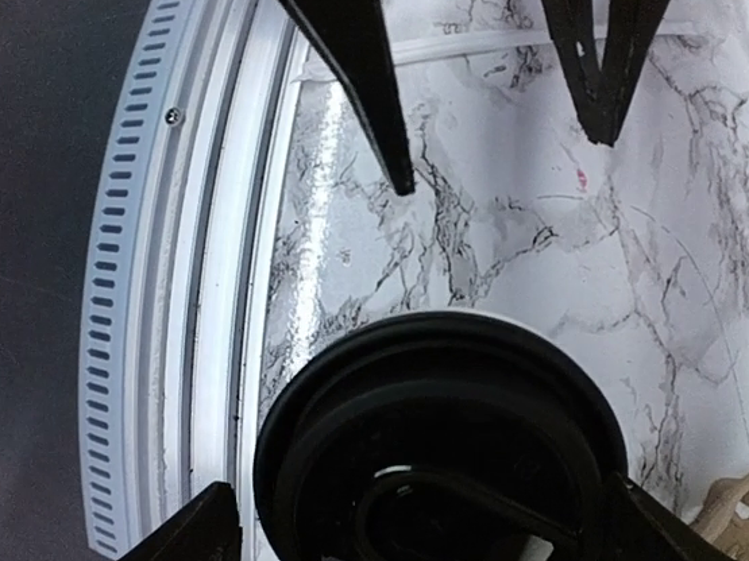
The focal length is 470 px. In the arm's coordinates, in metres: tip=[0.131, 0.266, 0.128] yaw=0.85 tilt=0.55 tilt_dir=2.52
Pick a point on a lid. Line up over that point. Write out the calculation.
Lid: pixel (439, 468)
Where the gripper would land: (419, 512)
Gap right in the picture ~ 0.004 m
Gap up in the picture ~ 0.013 m
Picture right, in the arm's axes = (cos(yaw), sin(yaw)) = (cos(0.85), sin(0.85)) = (0.660, 0.751)
Picture up, in the arm's axes = (-sin(yaw), cos(yaw)) = (-0.751, 0.660)
Move = gap right * picture right + gap up * picture up = 0.004 * (0.660, 0.751) + 0.013 * (-0.751, 0.660) = (-0.007, 0.012) m
Target = tip + move = (0.131, 0.266) + (-0.007, 0.012) = (0.124, 0.278) m
Length of the move = sqrt((-0.007)**2 + 0.012**2) = 0.014 m
Lined up to begin with (within 0.02 m)? 0.014 < 0.02, so yes
